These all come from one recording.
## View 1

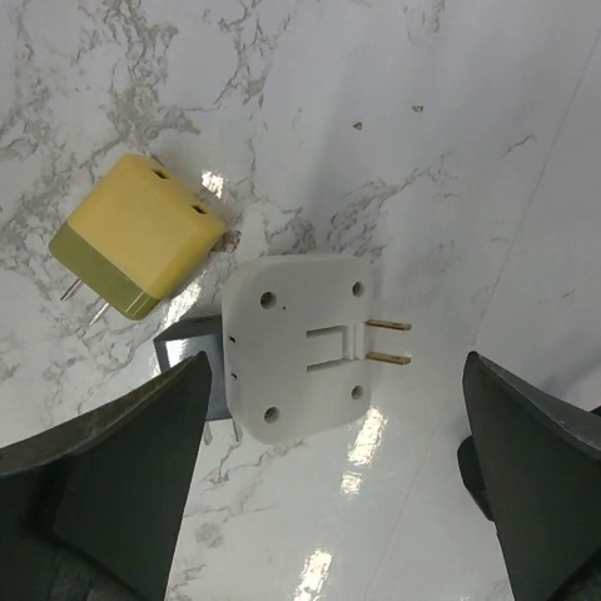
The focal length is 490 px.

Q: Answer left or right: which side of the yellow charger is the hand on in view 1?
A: right
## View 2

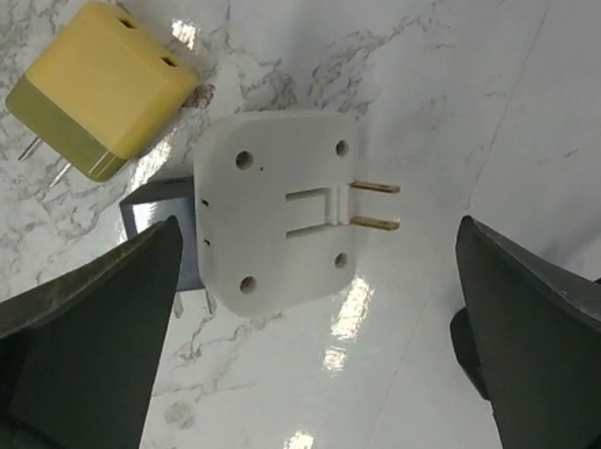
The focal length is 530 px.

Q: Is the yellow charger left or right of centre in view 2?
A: left
